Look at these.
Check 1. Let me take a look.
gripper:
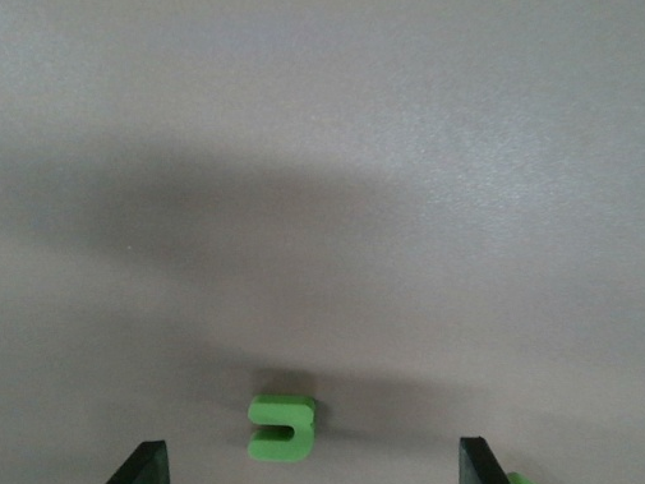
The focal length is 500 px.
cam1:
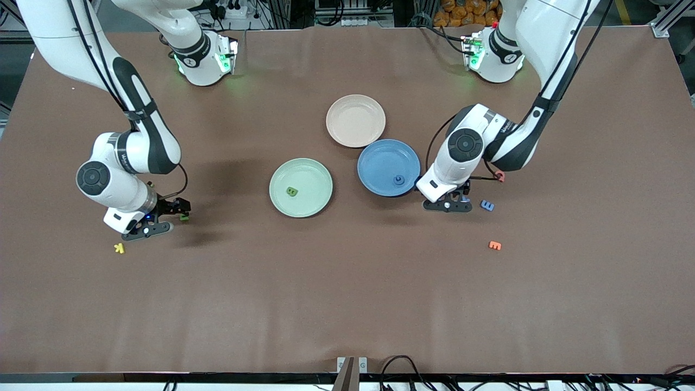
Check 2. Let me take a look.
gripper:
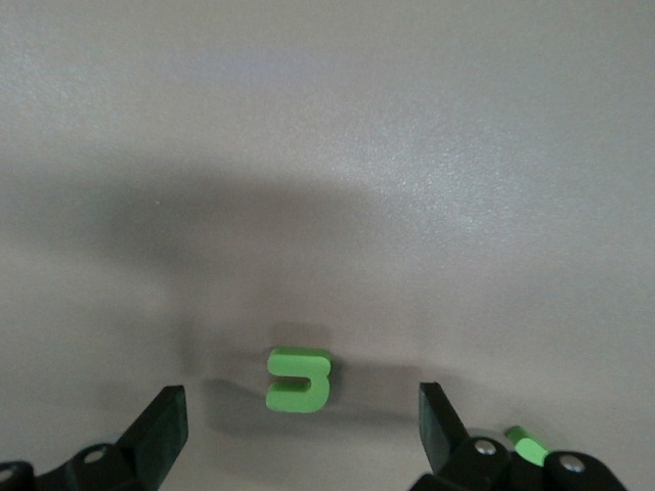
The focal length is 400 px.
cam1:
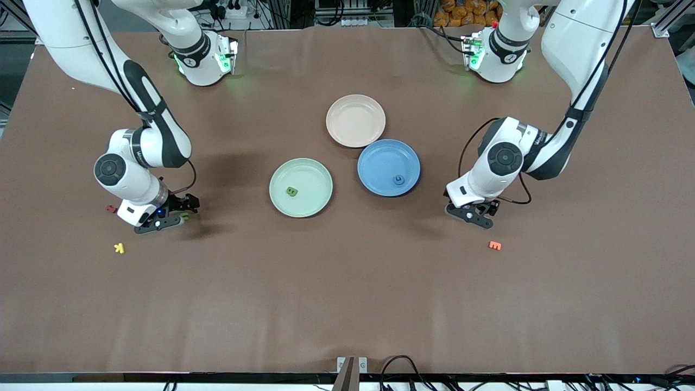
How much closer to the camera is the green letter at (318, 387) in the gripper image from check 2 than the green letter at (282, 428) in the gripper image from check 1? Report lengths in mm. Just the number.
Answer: 36
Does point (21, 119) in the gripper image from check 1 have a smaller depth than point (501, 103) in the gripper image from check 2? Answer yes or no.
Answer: No
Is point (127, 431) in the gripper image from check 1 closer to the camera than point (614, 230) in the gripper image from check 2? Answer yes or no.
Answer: No
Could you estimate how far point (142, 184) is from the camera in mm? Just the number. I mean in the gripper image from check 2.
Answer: 145
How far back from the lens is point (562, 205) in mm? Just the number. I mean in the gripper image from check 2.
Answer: 150
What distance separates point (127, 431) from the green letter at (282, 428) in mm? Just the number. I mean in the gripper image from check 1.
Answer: 59
